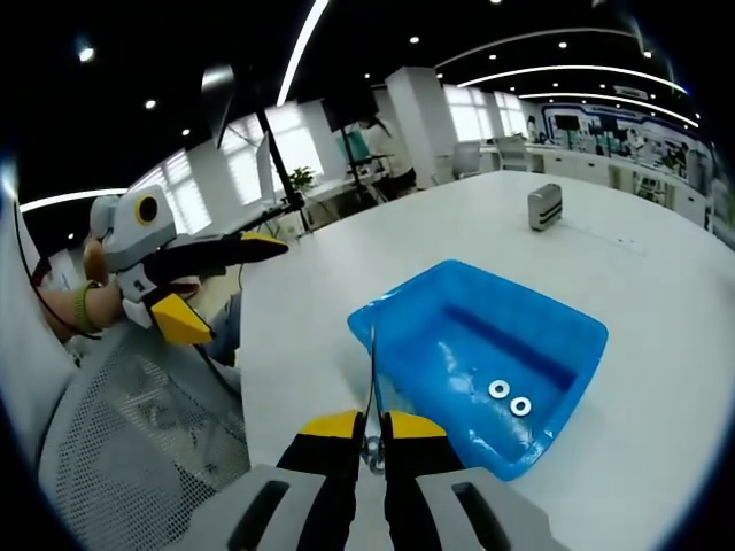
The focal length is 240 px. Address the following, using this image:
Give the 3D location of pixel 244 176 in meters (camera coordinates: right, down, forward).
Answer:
(-2.055, -1.915, 3.243)

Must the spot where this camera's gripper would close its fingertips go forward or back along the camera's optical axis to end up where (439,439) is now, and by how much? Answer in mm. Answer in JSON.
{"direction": "back", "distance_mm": 53}

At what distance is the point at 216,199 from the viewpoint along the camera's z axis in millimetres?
3182

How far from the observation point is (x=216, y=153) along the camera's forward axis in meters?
2.881

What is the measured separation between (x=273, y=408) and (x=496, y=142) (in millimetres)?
3110

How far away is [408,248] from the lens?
410 millimetres

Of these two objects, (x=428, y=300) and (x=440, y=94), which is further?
(x=440, y=94)

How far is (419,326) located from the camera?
0.228 metres

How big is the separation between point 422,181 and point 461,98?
2.516m

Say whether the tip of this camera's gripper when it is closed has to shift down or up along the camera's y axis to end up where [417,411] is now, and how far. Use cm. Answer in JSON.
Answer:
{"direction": "down", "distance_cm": 2.3}

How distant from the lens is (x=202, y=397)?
183 mm

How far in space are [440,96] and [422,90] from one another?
0.366 m

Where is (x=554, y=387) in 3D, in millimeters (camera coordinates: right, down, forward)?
(137, 70, 132)

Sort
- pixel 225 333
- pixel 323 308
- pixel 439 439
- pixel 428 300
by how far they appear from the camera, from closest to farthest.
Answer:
pixel 439 439 < pixel 428 300 < pixel 323 308 < pixel 225 333

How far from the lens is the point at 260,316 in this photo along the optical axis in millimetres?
355

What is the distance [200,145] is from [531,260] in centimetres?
453.2

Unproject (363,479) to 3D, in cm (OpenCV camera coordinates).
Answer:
(-0.4, 12.4, 12.7)

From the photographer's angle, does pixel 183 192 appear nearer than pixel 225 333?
No

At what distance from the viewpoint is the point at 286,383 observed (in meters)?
0.220

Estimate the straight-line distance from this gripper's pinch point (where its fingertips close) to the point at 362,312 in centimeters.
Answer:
8.7

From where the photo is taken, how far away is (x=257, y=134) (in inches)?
120.21

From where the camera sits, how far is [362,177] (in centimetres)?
206.2

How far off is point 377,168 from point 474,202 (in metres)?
1.816

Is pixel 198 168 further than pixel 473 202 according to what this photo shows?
Yes

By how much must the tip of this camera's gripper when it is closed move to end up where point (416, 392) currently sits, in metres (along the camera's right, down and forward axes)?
(0.024, -0.002, 0.012)

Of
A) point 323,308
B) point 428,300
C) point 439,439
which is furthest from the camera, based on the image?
point 323,308

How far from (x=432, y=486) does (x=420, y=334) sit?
18.2 cm
